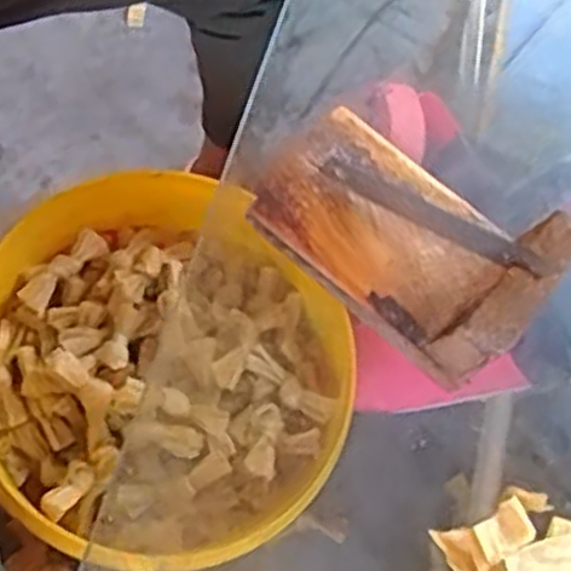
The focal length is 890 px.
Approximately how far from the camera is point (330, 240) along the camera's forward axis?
349mm

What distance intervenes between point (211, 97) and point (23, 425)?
0.275 metres

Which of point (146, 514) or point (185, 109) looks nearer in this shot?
point (146, 514)

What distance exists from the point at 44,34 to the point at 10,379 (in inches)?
16.93

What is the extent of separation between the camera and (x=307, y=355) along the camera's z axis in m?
0.630

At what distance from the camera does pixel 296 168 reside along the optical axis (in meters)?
0.356

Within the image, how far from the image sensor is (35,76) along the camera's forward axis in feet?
2.821

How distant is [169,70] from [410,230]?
0.581 meters

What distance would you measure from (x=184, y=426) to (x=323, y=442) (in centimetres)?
9.2

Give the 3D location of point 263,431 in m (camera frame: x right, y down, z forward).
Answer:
(-0.015, 0.096, 0.588)

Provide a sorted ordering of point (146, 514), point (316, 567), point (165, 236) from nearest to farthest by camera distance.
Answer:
point (146, 514), point (165, 236), point (316, 567)

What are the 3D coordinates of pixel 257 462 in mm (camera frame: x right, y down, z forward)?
(-19, 116, 583)

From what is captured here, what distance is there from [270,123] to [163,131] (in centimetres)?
50.8

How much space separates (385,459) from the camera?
834mm

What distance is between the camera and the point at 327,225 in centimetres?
35.0

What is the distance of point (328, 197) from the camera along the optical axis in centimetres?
35.3

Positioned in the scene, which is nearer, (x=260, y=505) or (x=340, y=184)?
(x=340, y=184)

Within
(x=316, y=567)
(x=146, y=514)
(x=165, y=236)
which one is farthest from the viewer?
(x=316, y=567)

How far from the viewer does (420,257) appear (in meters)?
0.354

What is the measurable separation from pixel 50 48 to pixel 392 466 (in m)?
0.526

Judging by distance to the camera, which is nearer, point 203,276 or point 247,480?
point 247,480

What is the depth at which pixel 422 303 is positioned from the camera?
0.350 metres

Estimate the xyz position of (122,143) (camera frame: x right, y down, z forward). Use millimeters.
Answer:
(-157, -137, 847)
